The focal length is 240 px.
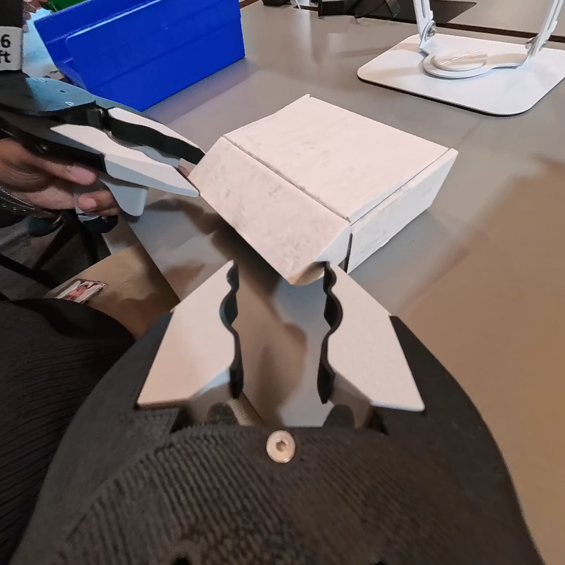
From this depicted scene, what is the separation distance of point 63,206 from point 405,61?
48.2 cm

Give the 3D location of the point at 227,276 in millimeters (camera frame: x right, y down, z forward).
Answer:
(-27, -3, 115)

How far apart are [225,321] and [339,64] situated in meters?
0.483

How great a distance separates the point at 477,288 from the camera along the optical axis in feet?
0.564

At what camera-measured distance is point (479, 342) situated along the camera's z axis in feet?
0.506

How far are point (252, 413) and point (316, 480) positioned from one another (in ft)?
0.482

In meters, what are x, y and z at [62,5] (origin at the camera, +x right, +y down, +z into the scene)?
(-0.679, -0.855, 0.731)

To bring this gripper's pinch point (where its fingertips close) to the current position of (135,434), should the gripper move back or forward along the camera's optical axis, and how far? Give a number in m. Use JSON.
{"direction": "back", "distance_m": 0.097}

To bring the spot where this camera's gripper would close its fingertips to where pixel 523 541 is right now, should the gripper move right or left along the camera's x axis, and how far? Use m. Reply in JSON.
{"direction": "right", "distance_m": 0.042}

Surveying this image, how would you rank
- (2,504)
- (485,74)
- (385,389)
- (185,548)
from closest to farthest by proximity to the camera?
(185,548) → (385,389) → (2,504) → (485,74)

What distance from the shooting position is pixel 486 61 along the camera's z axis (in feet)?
1.002

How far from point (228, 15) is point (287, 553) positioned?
60.8 cm

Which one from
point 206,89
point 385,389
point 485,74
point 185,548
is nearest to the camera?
point 185,548

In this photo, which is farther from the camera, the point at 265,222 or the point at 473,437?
the point at 265,222

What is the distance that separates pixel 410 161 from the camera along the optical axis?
0.544ft

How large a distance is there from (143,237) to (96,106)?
4.51 inches

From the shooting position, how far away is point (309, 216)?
153mm

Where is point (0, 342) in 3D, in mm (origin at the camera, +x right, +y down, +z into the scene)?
(-221, 47, 185)

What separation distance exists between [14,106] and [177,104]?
0.964ft

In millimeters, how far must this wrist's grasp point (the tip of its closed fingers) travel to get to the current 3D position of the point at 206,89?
430

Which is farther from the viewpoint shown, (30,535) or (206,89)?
(206,89)

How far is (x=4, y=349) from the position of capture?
0.598ft

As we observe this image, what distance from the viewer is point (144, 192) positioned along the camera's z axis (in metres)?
0.196

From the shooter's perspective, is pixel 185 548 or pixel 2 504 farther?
pixel 2 504

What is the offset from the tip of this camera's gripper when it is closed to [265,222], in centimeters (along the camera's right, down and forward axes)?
(-1.2, -2.7, 1.3)

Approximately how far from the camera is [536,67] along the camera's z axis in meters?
0.290

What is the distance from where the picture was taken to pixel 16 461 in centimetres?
14.4
